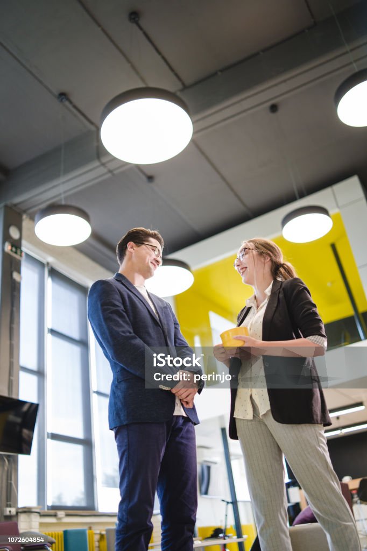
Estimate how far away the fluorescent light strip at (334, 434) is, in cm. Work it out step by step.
Opposite edges: (325, 435), (343, 431)
Real size: about 30.0 cm
Size in the image = sqrt((343 - 325)^2 + (435 - 431)^2) = 18 px
Focal length: about 480 px
Distance = focal length * real size / size in the image = 480 * 30.0 / 18 = 800.0 cm
